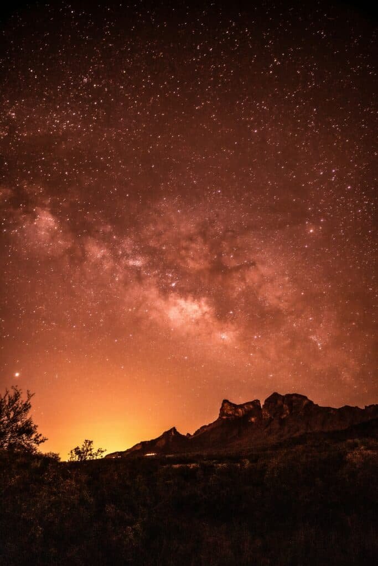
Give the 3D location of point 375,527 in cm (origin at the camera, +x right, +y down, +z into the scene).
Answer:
(513, 672, 859)

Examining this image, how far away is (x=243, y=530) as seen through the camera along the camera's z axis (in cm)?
883

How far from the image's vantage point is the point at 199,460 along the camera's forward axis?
2112 centimetres

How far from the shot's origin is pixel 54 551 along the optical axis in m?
7.75

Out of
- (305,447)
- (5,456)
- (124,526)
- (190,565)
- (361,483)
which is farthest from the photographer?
(305,447)

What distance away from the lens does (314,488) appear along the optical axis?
36.1ft

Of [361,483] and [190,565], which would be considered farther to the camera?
[361,483]

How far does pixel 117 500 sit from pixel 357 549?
7.19 meters

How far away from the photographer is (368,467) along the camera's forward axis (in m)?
12.4

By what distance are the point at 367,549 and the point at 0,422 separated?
74.1 feet

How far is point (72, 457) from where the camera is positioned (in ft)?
71.3

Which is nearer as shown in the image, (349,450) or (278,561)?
(278,561)

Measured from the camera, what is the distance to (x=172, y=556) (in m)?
7.92

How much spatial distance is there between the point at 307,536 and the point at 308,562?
2.67 ft

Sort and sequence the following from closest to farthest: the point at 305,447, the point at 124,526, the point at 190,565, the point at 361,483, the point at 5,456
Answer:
the point at 190,565
the point at 124,526
the point at 361,483
the point at 5,456
the point at 305,447

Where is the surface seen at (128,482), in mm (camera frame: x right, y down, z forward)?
(-2302, 7636, 11922)

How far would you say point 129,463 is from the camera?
15539 mm

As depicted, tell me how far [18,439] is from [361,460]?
21055mm

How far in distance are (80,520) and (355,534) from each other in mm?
7577

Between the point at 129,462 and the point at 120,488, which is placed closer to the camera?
the point at 120,488

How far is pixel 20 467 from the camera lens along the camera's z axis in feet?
42.8

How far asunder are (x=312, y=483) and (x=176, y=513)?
5226mm

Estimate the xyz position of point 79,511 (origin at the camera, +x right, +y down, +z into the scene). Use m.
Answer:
(-3.27, 6.87, 9.38)
